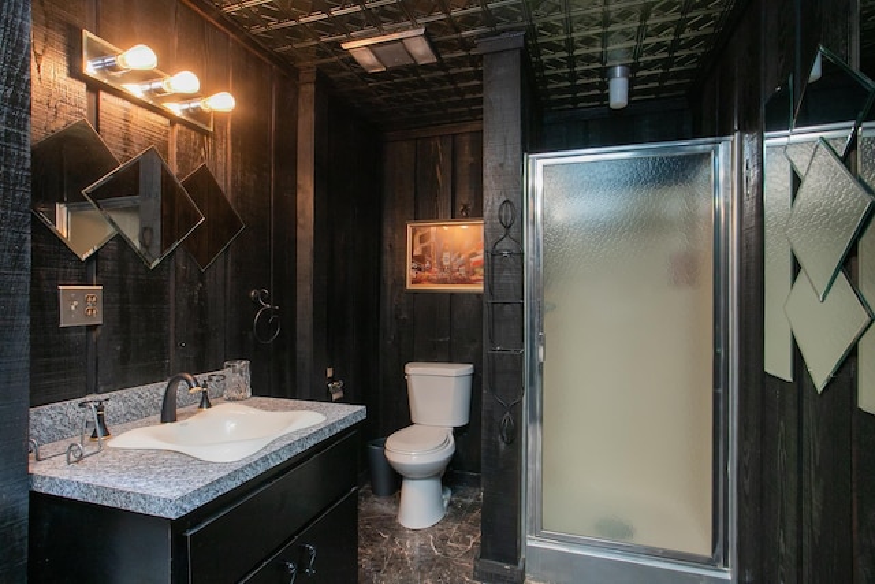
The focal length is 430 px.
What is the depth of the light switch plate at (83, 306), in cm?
126.9
